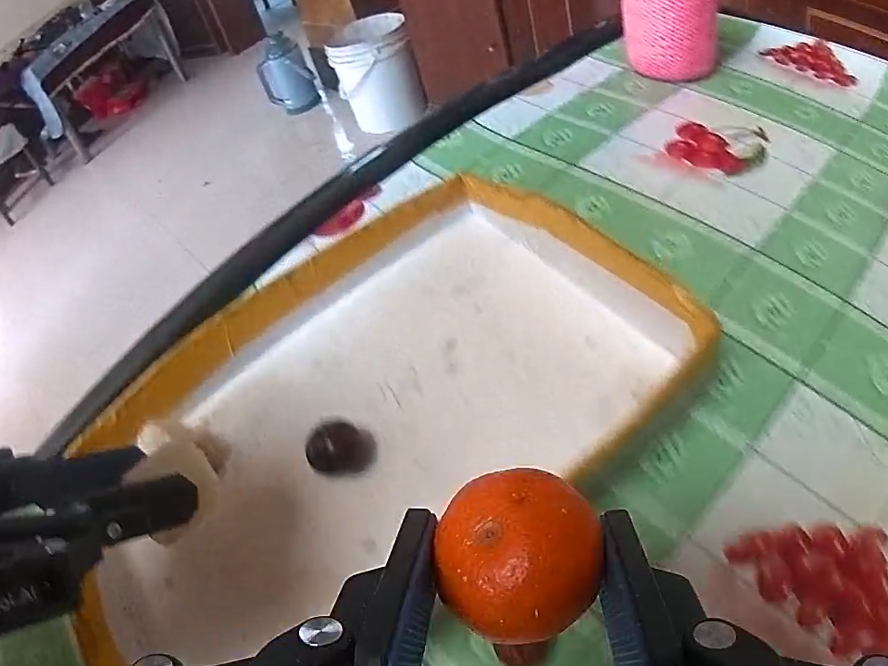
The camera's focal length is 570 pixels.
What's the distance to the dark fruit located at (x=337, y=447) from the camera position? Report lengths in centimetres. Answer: Roughly 23.9 centimetres from the viewpoint.
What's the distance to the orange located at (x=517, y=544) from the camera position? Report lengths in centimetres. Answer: Roughly 9.8 centimetres from the viewpoint.
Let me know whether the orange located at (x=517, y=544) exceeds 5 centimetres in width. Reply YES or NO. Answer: NO
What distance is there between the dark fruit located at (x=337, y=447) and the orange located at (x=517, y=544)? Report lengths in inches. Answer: Roughly 6.3 inches in a straight line.
